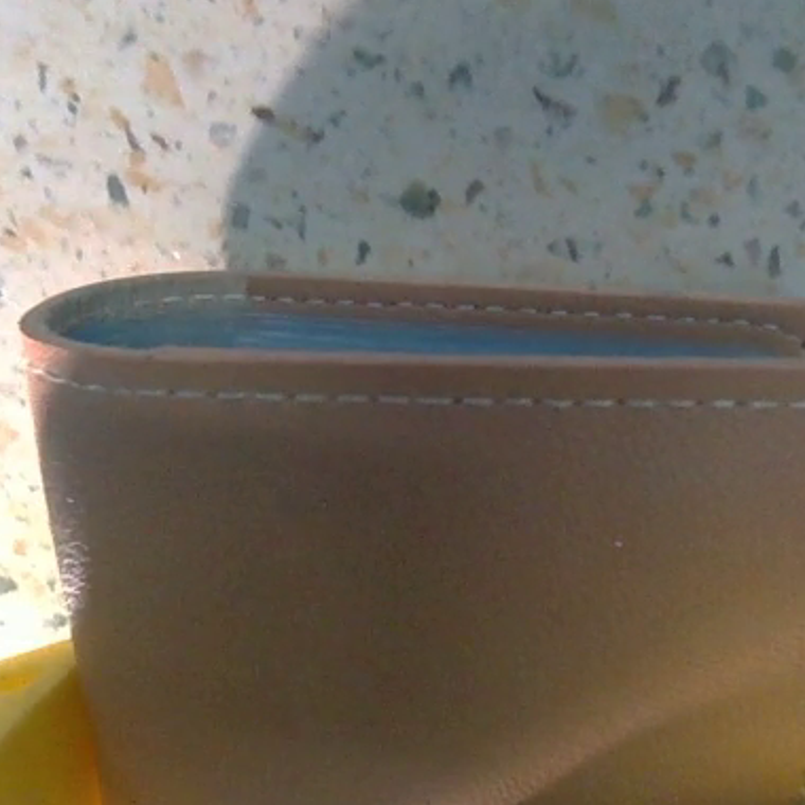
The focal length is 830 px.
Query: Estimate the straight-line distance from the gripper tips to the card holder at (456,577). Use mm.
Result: 34 mm
